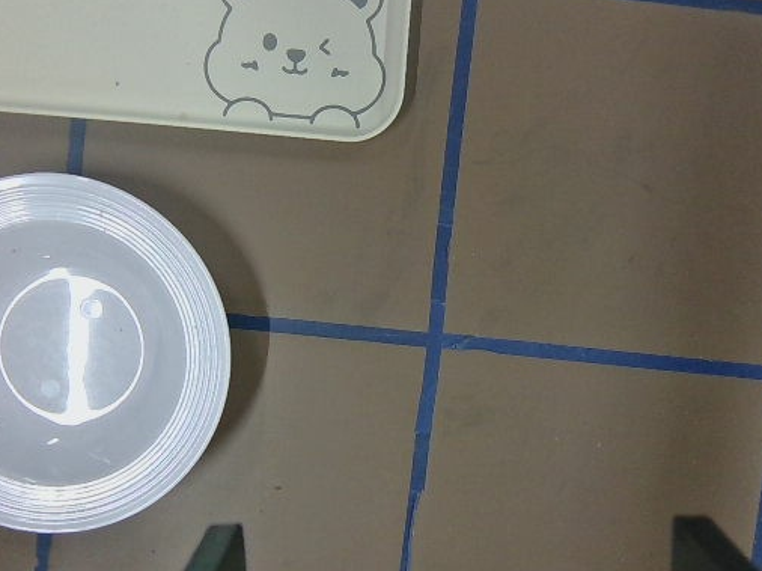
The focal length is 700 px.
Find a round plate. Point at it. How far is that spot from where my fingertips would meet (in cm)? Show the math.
Where the fingertips would meet: at (453, 535), depth ≈ 16.0 cm
Round plate: at (76, 359), depth ≈ 45.8 cm
Ahead = object depth - fingertip depth = 45.8 - 16.0 = 29.8 cm
Right of the fingertips ≈ -22.5 cm
Down from the fingertips ≈ -0.8 cm
Straight-line distance = √(ahead² + right² + down²) = √(29.8² + (-22.5)² + (-0.8)²) = 37.3 cm
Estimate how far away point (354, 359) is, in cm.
46.6
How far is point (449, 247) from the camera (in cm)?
46.2
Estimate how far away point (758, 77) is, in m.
0.458
